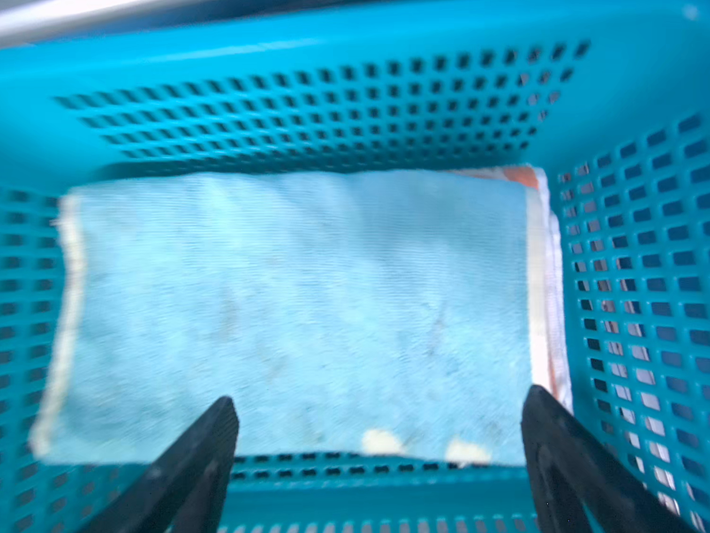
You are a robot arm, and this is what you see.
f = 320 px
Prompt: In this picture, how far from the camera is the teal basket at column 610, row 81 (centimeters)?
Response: Approximately 14.9 cm.

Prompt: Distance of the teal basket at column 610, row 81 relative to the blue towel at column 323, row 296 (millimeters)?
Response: Approximately 169 mm.

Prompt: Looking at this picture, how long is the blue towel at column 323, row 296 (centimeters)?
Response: Approximately 24.2 cm.

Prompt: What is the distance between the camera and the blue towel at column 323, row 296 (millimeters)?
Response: Approximately 169 mm.

